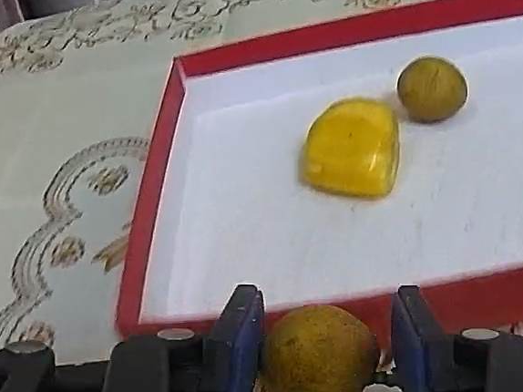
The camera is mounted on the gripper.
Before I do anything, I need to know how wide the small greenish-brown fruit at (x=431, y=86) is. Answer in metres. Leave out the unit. 0.031
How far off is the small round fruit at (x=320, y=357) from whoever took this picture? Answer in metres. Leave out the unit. 0.129
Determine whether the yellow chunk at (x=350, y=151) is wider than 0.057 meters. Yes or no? No.
